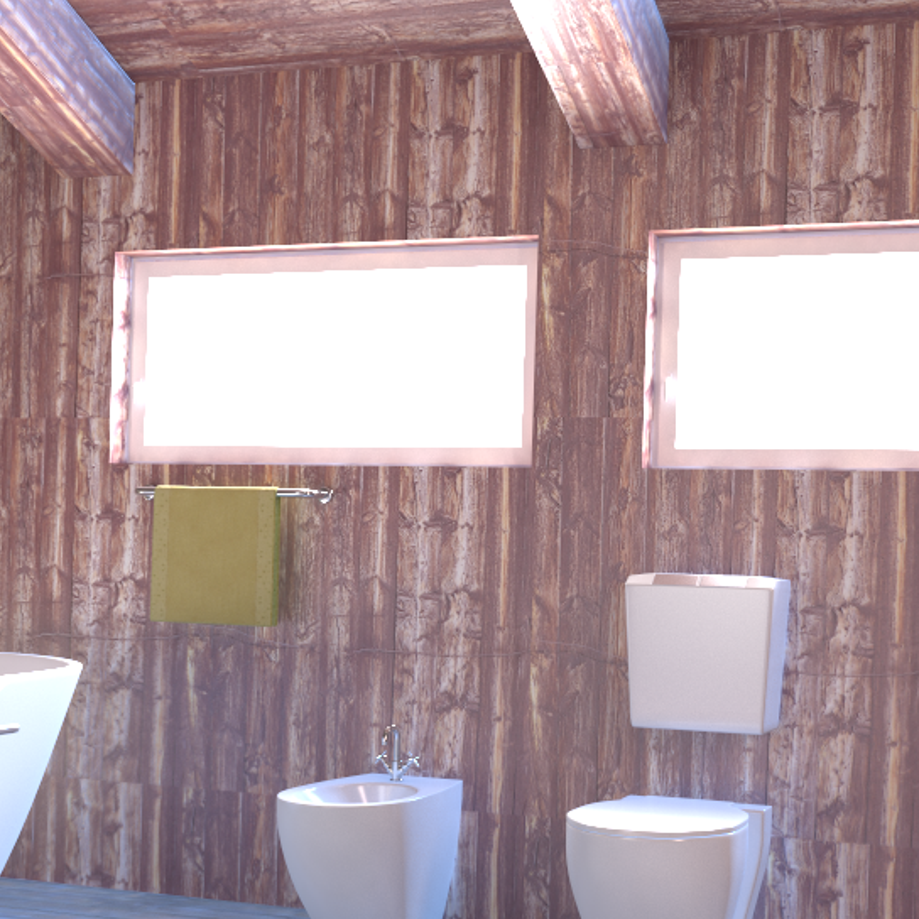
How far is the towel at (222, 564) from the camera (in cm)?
392.9
